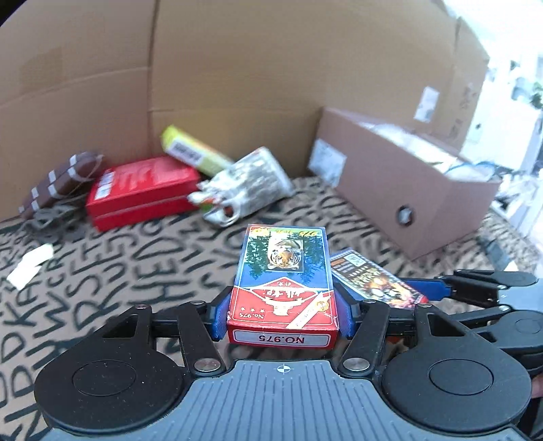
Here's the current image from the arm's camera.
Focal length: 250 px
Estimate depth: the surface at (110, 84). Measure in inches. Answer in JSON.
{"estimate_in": 9.0}
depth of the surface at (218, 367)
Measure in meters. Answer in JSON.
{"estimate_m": 0.060}
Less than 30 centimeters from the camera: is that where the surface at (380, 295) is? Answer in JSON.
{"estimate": true}
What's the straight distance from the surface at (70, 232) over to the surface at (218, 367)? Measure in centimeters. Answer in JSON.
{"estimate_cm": 29.8}
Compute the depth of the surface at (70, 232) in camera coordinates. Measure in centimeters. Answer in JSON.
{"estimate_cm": 23.1}
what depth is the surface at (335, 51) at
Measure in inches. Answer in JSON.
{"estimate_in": 13.2}
